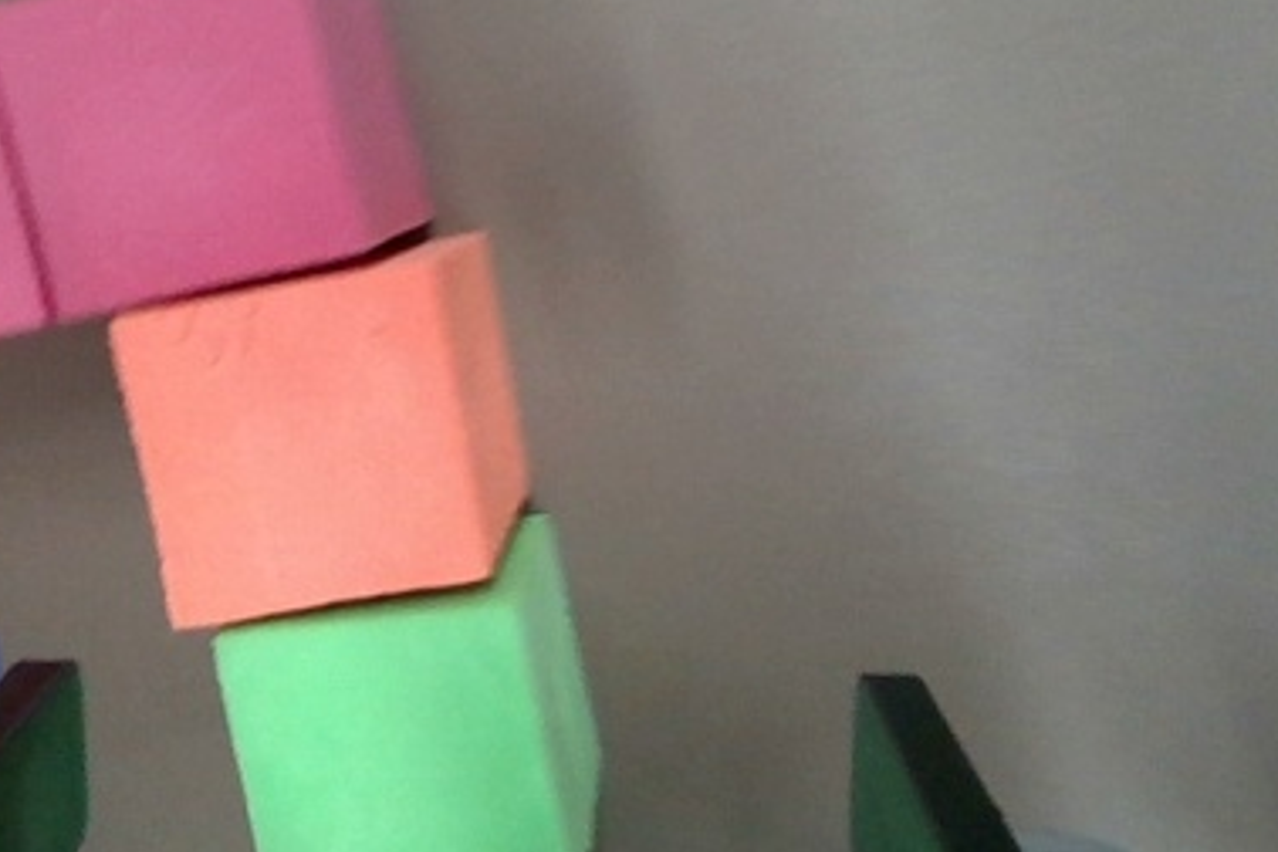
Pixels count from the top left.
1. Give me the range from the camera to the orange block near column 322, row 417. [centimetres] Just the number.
23.5
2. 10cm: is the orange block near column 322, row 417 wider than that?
no
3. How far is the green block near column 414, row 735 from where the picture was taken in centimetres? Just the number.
23.7
